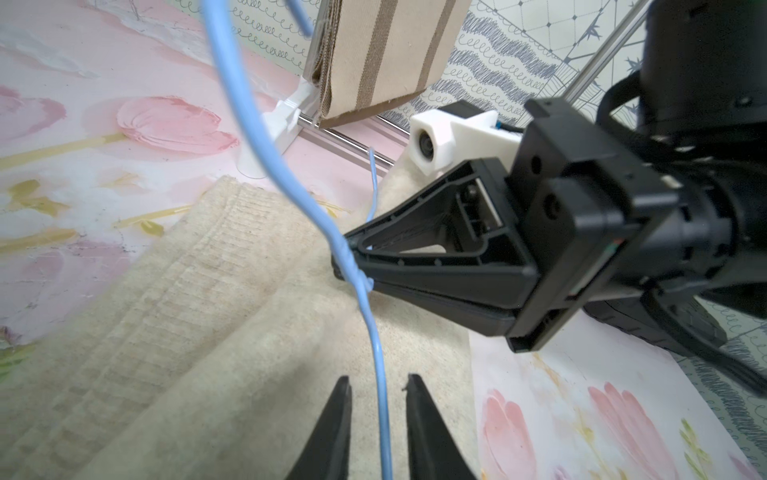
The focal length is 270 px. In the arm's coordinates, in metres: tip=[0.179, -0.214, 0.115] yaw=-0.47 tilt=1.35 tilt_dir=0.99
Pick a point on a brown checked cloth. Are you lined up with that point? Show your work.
Brown checked cloth: pixel (382, 44)
Going straight down, the gripper lands at: (378, 386)
Gap right in the image ≈ -0.016 m
Gap up in the image ≈ 0.358 m
Image right, in the arm's axes = (cos(yaw), sin(yaw)) = (cos(-0.47), sin(-0.47)) = (0.892, -0.453)
Image up, in the arm's axes = (-sin(yaw), cos(yaw)) = (0.453, 0.892)
Move = gap right · image right + gap up · image up = -0.016 · (0.892, -0.453) + 0.358 · (0.453, 0.892) = (0.148, 0.327) m
Goal = tip + move = (0.179, -0.214) + (0.148, 0.327) = (0.327, 0.113) m
Distance to move = √(0.148² + 0.327²) = 0.359 m
Lined up (within 0.02 m)? 0.359 ≥ 0.02, so no
